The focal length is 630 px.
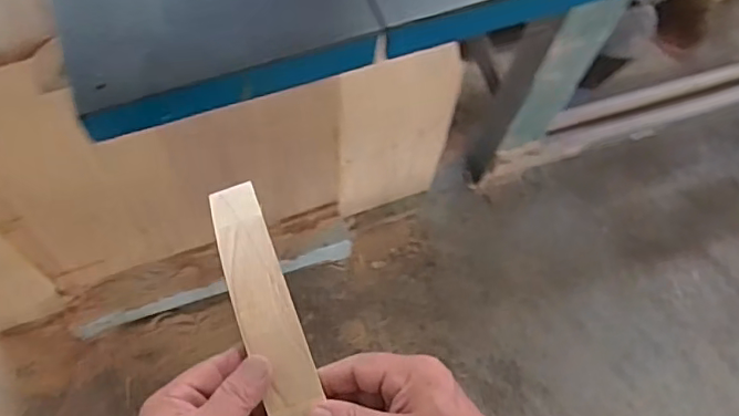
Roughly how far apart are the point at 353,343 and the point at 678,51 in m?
1.280

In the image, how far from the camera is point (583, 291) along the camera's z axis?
5.022 feet

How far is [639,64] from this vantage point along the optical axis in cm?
175.0

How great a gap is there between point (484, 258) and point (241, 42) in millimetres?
1039

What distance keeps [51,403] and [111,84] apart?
0.917m

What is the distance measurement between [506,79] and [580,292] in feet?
1.737

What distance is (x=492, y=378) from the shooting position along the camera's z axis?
54.94 inches

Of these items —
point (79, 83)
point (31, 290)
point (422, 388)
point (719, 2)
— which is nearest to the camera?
point (422, 388)

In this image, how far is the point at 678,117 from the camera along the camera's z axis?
1.654 m

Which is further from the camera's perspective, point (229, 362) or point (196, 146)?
point (196, 146)

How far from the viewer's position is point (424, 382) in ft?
1.260

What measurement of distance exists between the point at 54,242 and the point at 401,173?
2.538 feet

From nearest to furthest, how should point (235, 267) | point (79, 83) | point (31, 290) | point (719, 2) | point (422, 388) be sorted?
point (422, 388)
point (235, 267)
point (79, 83)
point (31, 290)
point (719, 2)

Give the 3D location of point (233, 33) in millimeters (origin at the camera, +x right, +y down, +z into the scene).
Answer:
(-145, -182, 672)

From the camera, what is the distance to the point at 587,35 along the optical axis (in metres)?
1.170

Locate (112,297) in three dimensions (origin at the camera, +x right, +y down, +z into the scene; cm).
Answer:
(-55.6, 19.1, 129.0)

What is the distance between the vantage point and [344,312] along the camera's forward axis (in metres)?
1.456

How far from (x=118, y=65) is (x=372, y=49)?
271 millimetres

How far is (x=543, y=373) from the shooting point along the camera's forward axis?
1.442 metres

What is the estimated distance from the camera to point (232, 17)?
26.63 inches

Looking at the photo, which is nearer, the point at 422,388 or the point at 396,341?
the point at 422,388

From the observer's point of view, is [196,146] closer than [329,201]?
Yes

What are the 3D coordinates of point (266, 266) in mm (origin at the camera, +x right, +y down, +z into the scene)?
(-74, 41, 435)
